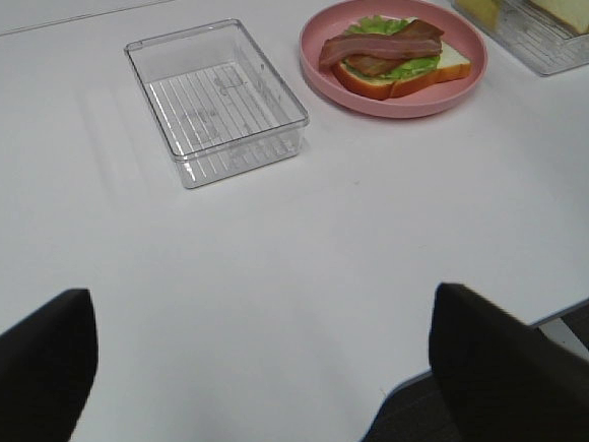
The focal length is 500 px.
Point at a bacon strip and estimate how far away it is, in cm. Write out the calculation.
Position in the image: (418, 39)
Endpoints: (319, 62), (438, 38)
Size in pixels = sqrt((438 - 319)**2 + (62 - 38)**2) = 121 px
Actual size ~ 13.6 cm
Depth = focal length * actual size / size in pixels = 500 * 13.6 / 121 = 56.2 cm
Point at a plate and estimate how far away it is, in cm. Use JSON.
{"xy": [437, 99], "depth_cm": 54.7}
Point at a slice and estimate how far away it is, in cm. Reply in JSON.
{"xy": [454, 66], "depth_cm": 55.4}
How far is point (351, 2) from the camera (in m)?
0.634
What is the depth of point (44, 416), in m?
0.094
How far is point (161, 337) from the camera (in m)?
0.377
